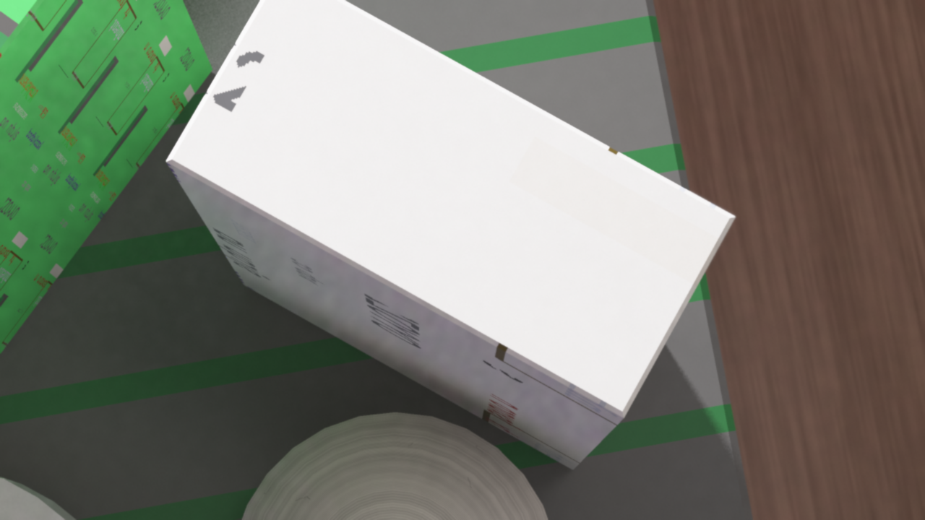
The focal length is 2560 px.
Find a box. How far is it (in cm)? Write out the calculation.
Position in the image: (442, 222)
Endpoints: (205, 94), (662, 347)
Span in pixels = √((662 − 205)² + (347 − 94)²) = 522 px
True span ≈ 8.8 cm
Depth = focal length × true span / span in pixels = 2560 × 8.8 / 522 = 43.2 cm
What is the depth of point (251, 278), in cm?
56.7
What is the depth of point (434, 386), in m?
0.580
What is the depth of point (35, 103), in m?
0.484
